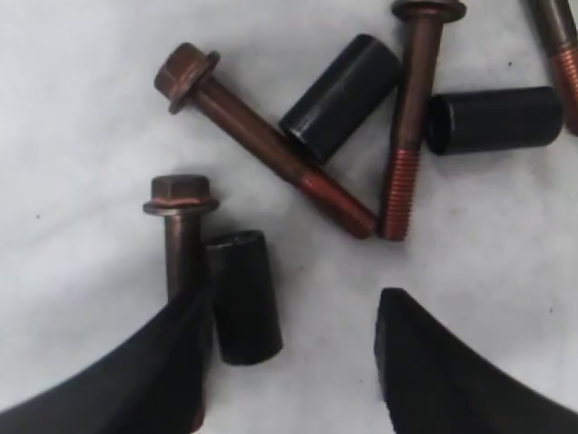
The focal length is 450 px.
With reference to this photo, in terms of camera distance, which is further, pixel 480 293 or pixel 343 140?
pixel 480 293

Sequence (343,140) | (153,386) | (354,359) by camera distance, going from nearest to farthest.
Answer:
1. (153,386)
2. (343,140)
3. (354,359)

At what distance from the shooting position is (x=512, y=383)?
7.6cm

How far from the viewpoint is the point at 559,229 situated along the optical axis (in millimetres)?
148

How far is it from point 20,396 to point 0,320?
0.023 meters

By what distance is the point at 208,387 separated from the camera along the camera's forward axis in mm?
140

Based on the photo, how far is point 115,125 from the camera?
0.422 ft

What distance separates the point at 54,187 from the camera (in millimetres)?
129

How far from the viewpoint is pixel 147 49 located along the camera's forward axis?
0.127 m

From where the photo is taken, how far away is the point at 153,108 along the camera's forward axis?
0.129m

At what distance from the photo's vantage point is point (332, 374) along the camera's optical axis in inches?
5.68

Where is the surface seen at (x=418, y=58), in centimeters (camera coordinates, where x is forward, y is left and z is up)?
(12.6, -3.7, 4.5)

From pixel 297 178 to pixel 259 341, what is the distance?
0.045m

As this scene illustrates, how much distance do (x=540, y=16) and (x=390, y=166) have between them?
64 millimetres

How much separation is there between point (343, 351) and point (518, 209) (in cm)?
7.2

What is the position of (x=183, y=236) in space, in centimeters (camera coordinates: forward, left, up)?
(12.0, 2.8, -0.5)

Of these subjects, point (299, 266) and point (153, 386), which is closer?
point (153, 386)

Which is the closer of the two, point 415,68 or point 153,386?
point 153,386

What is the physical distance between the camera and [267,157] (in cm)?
12.4

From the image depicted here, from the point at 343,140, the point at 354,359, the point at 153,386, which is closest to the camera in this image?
the point at 153,386

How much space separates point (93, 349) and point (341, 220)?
0.082 metres

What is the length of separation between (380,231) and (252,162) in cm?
4.4

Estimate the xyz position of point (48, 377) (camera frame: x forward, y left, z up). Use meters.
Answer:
(0.134, 0.070, -0.047)
